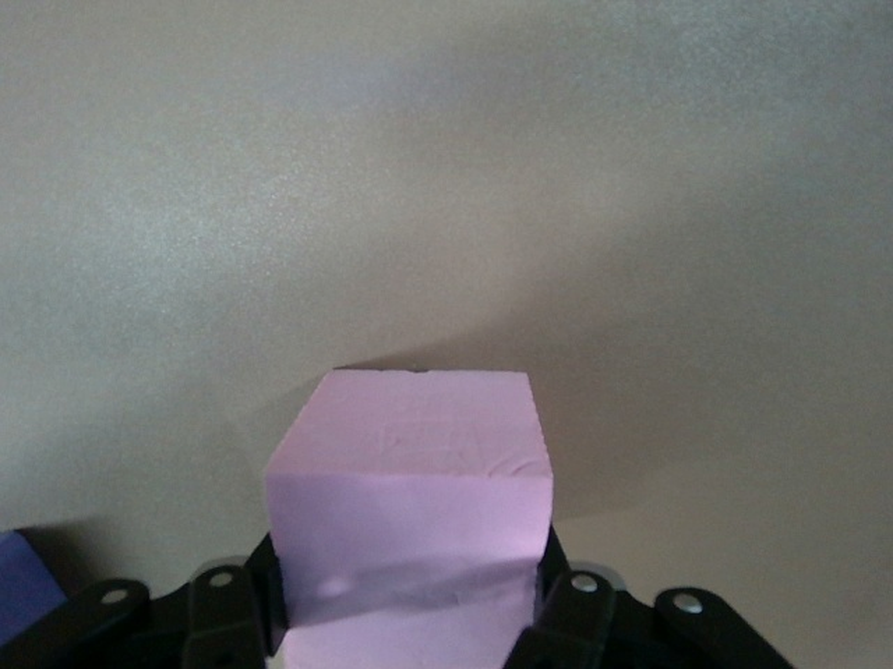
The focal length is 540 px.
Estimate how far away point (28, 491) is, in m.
0.190
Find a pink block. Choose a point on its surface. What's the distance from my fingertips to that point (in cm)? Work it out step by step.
Where the fingertips would meet: at (416, 544), depth: about 16.4 cm
Pink block: at (410, 480), depth: about 11.8 cm
Ahead = object depth - fingertip depth = 11.8 - 16.4 = -4.6 cm
Right of the fingertips: about 0.2 cm
Down from the fingertips: about -3.2 cm
Straight-line distance = sqrt(ahead^2 + right^2 + down^2) = sqrt((-4.6)^2 + 0.2^2 + (-3.2)^2) = 5.6 cm
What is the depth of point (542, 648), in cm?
8.6
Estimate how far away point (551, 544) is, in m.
0.132
